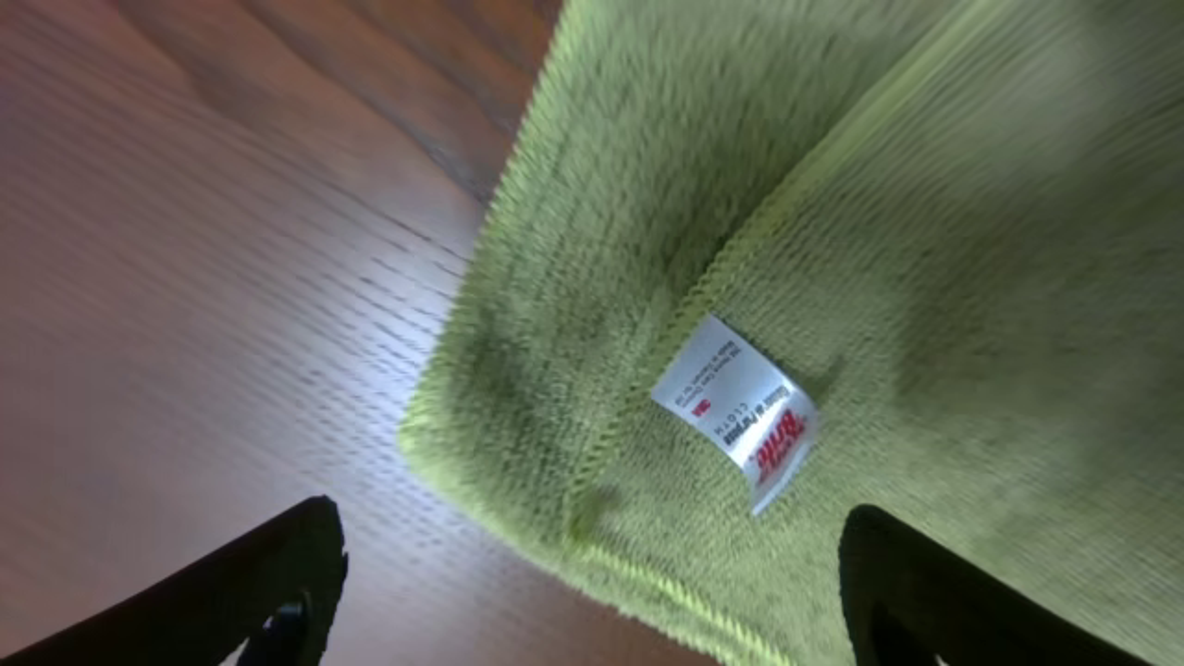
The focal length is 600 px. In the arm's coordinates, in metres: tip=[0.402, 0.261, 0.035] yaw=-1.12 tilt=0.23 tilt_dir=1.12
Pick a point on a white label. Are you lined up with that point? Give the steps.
White label: pixel (726, 389)
Where the gripper would land: (612, 444)
Error right in the picture ≈ 0.023 m
Error up in the picture ≈ 0.016 m
Picture right, in the arm's axes = (cos(yaw), sin(yaw)) = (cos(-1.12), sin(-1.12)) = (0.436, -0.900)
Picture up, in the arm's axes = (-sin(yaw), cos(yaw)) = (0.900, 0.436)
Move = error right * picture right + error up * picture up = 0.023 * (0.436, -0.900) + 0.016 * (0.900, 0.436) = (0.024, -0.014) m
New position = tip + move = (0.402, 0.261) + (0.024, -0.014) = (0.426, 0.247) m
Distance to move = sqrt(0.024^2 + (-0.014)^2) = 0.028 m
Lined up (within 0.02 m)? 0.028 >= 0.02, so no
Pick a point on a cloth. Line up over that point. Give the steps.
Cloth: pixel (864, 174)
Where the gripper would land: (612, 444)
Error right in the picture ≈ 0.046 m
Error up in the picture ≈ 0.059 m
Picture right, in the arm's axes = (cos(yaw), sin(yaw)) = (cos(-1.12), sin(-1.12)) = (0.436, -0.900)
Picture up, in the arm's axes = (-sin(yaw), cos(yaw)) = (0.900, 0.436)
Move = error right * picture right + error up * picture up = 0.046 * (0.436, -0.900) + 0.059 * (0.900, 0.436) = (0.073, -0.016) m
New position = tip + move = (0.402, 0.261) + (0.073, -0.016) = (0.475, 0.245) m
Distance to move = sqrt(0.073^2 + (-0.016)^2) = 0.075 m
Lined up to begin with (within 0.02 m)? 0.075 >= 0.02, so no
